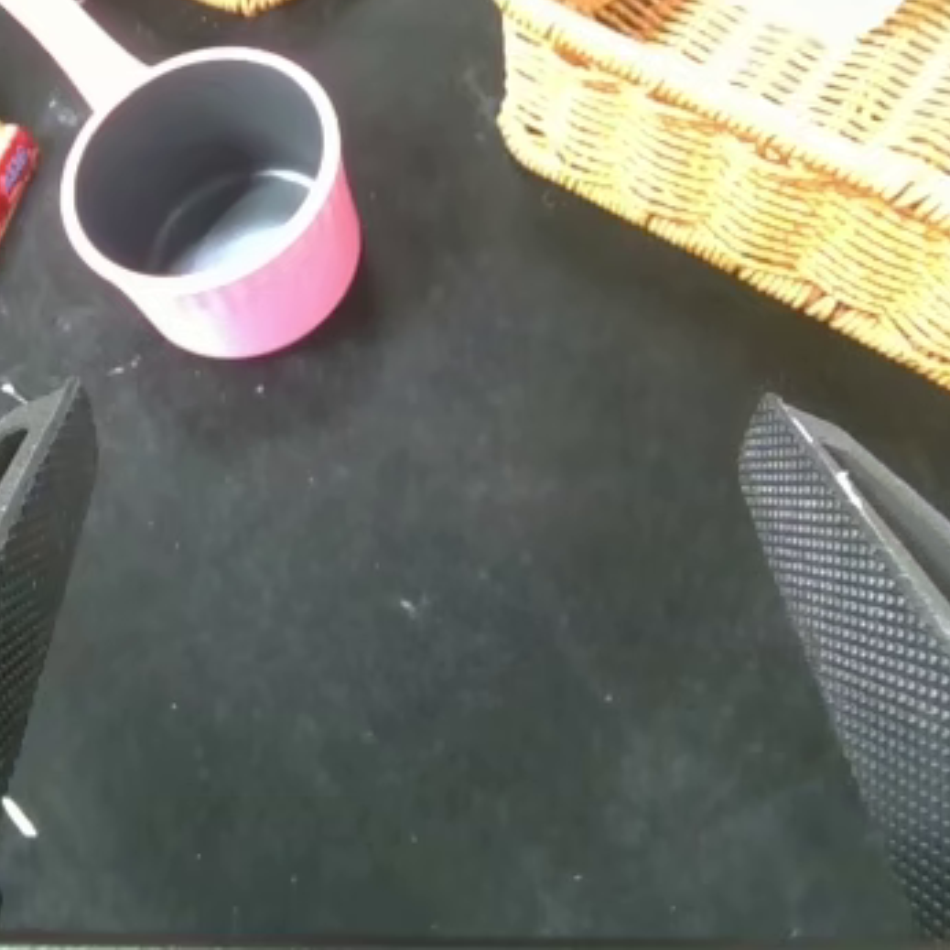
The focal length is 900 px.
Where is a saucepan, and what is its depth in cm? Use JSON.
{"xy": [207, 193], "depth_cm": 32.4}
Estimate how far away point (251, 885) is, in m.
0.248
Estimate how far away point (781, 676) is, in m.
0.236
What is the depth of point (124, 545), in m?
0.291
